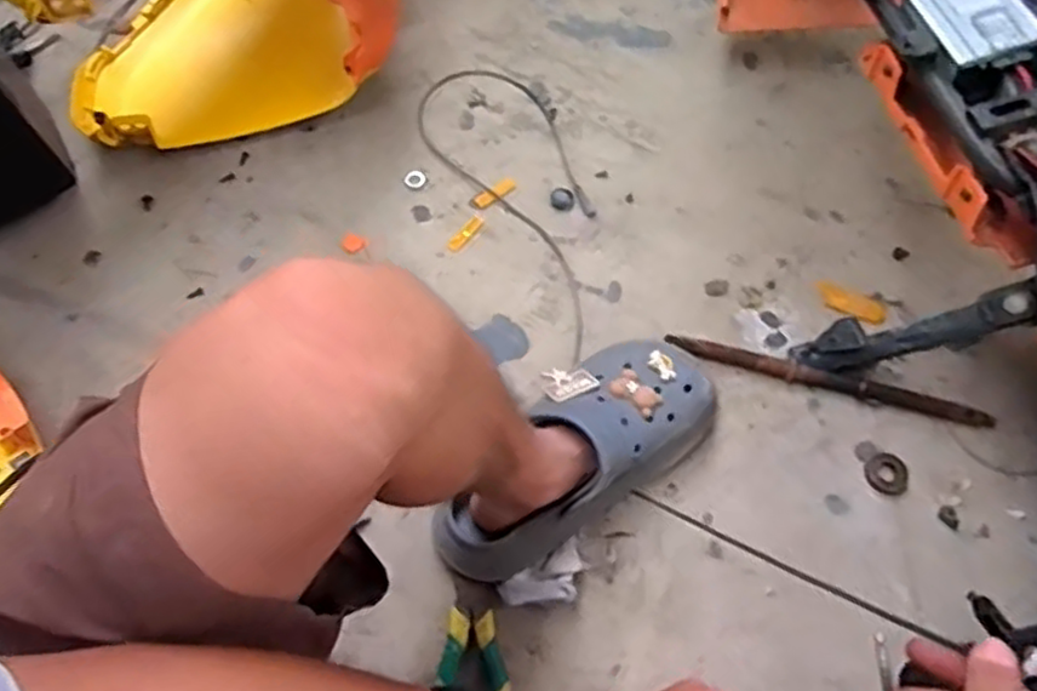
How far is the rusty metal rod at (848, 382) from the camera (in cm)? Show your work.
Edges: (665, 340), (994, 419)
Actual size ≈ 31.1 cm
Apparent size = √((994 − 665)² + (419 − 340)²) = 338 px
Focal length ≈ 790 px
Depth = focal length × actual size / apparent size = 790 × 31.1 / 338 = 72.7 cm
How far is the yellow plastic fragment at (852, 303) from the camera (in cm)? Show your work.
Edges: (817, 289), (888, 312)
Actual size ≈ 7.3 cm
Apparent size = √((888 − 817)² + (312 − 289)²) = 75 px
Depth = focal length × actual size / apparent size = 790 × 7.3 / 75 = 76.9 cm
